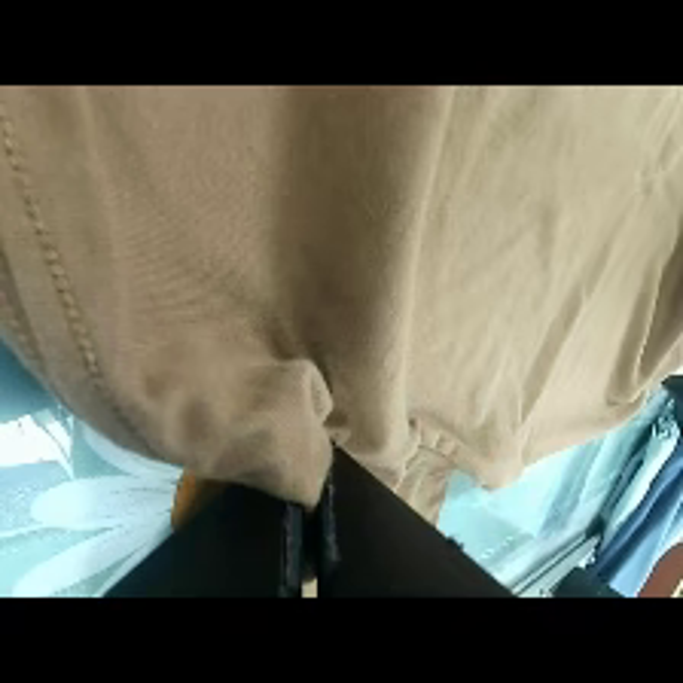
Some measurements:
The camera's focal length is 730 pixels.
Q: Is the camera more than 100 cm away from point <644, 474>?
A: no
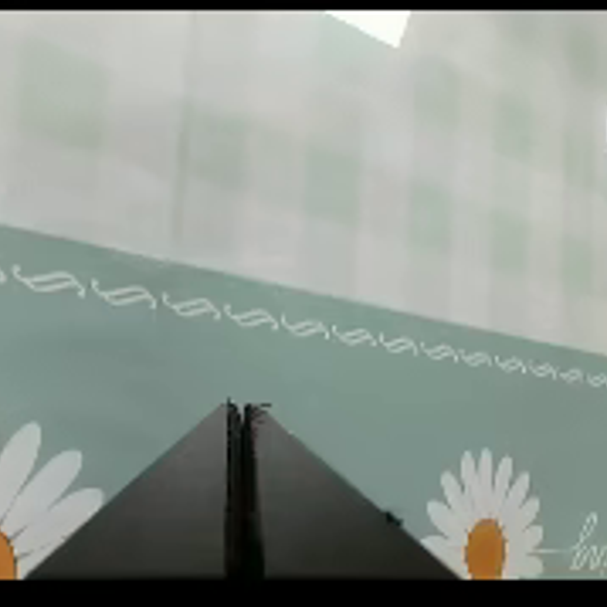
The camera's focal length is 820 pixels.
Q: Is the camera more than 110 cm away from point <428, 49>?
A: no
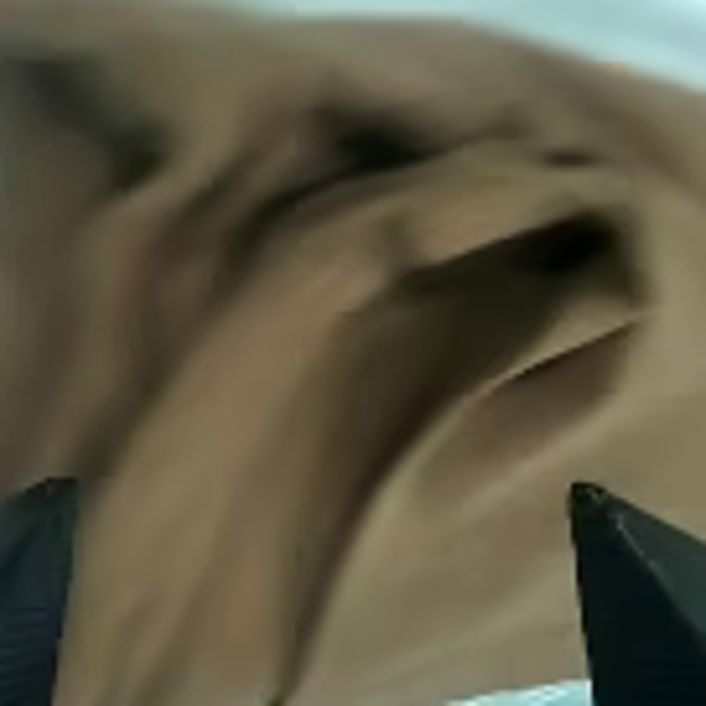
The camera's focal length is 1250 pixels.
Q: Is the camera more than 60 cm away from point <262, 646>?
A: no
